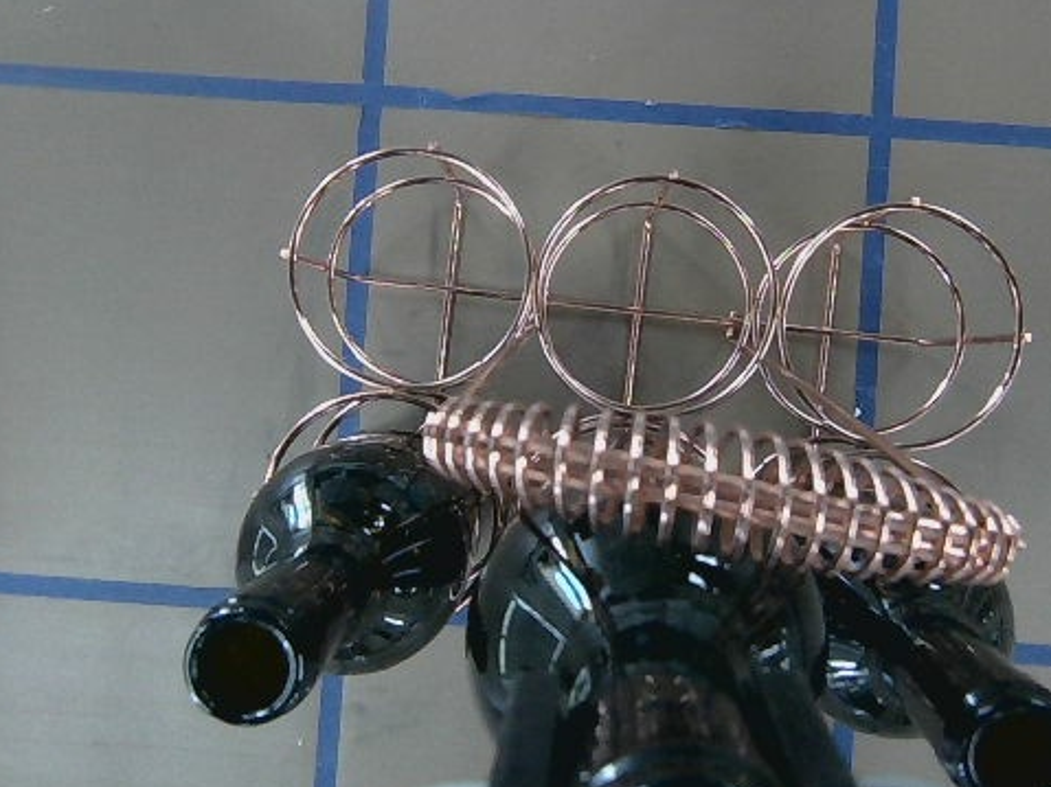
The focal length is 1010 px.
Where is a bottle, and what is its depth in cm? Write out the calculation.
Position in the image: (363, 546)
Opposite edges: (244, 518), (408, 654)
Size in pixels = √((408 - 244)² + (654 - 518)²) = 213 px
Physical size ≈ 6.5 cm
Depth = focal length × physical size / size in pixels = 1010 × 6.5 / 213 = 30.8 cm
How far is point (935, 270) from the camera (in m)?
0.471
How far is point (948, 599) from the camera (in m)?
0.284
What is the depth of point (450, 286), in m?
0.469
